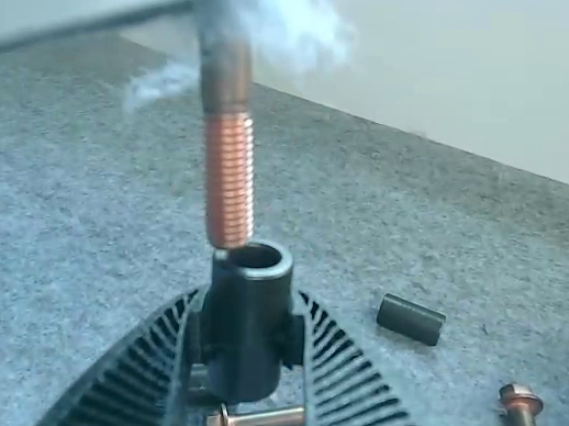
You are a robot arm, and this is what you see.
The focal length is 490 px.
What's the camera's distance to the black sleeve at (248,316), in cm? Its depth is about 11.4 centimetres.
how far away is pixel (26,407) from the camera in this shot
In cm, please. Estimated at 22.9 centimetres.
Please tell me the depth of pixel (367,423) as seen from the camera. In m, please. It's about 0.082 metres away.
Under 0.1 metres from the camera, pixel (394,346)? No.
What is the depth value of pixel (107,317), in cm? About 27.5 centimetres.
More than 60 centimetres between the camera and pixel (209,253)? No.
